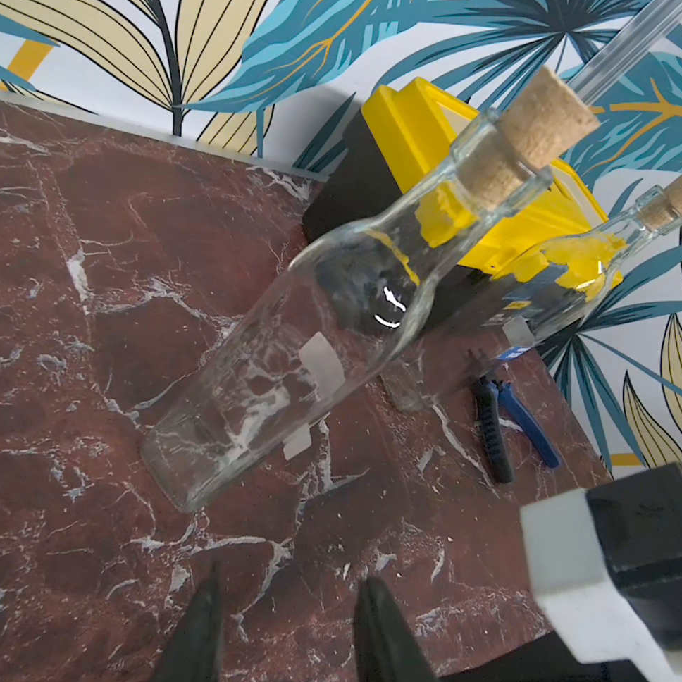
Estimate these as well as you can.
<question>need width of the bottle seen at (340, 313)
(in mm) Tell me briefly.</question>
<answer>From the image, the width of the bottle seen at (340, 313) is estimated at 50 mm.</answer>
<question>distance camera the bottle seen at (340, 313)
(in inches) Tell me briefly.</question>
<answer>The bottle seen at (340, 313) lies at roughly 7.0 in from the camera.</answer>
